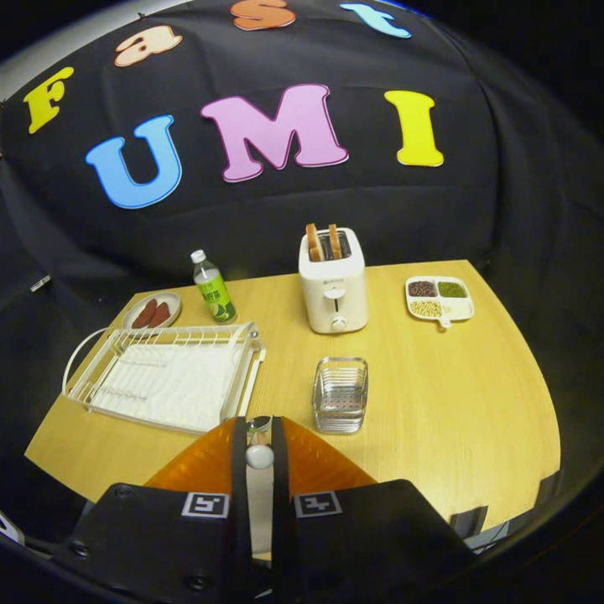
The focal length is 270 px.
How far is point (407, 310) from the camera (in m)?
0.543
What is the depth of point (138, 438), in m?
0.434
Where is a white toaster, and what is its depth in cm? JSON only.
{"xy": [331, 278], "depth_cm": 46.2}
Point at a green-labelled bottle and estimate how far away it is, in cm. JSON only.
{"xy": [208, 275], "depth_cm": 59.2}
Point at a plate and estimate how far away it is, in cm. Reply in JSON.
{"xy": [167, 296], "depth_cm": 83.5}
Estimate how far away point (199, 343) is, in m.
0.615
